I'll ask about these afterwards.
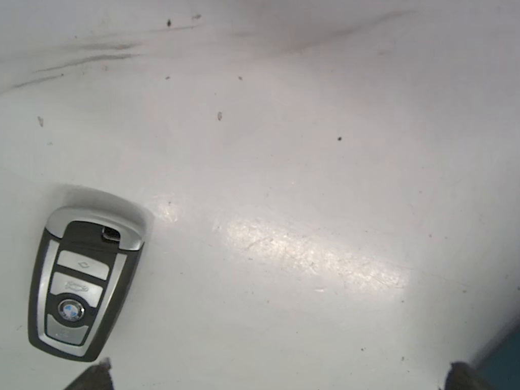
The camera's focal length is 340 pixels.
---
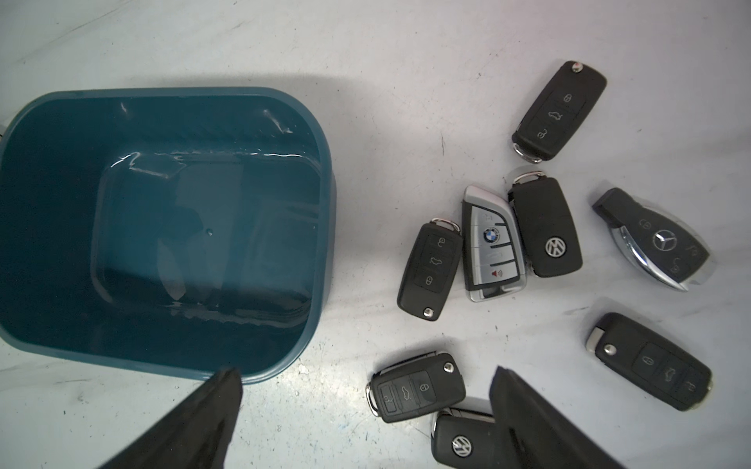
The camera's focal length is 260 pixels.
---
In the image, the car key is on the right.
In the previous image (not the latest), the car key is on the left.
